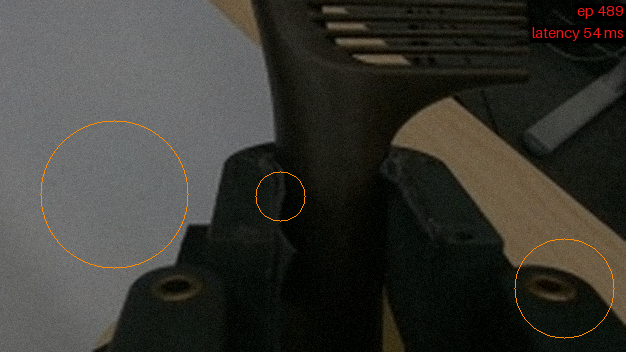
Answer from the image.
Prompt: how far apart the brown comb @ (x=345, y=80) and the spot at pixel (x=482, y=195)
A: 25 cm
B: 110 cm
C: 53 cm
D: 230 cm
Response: A

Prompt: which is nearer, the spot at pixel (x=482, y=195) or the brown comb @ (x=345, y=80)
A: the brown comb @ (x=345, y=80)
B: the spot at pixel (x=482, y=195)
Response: A

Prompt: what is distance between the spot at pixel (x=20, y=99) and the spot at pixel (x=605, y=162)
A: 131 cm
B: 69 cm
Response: A

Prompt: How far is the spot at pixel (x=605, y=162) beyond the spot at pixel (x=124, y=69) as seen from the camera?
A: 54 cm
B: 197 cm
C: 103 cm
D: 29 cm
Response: C

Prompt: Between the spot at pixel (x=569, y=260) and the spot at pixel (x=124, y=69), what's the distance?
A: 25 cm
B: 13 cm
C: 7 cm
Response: A

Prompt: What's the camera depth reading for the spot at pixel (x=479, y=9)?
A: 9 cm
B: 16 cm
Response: A

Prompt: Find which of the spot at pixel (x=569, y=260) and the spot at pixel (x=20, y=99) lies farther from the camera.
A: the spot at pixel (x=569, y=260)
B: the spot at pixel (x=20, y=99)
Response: A

